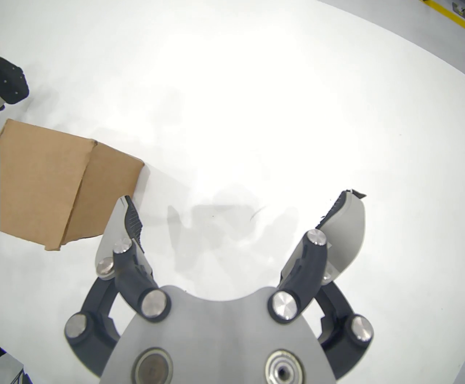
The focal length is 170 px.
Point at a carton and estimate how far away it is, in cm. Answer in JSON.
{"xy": [54, 181], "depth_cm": 11.9}
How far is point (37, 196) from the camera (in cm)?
11.7
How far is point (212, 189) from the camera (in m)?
0.196
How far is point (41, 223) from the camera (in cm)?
11.6
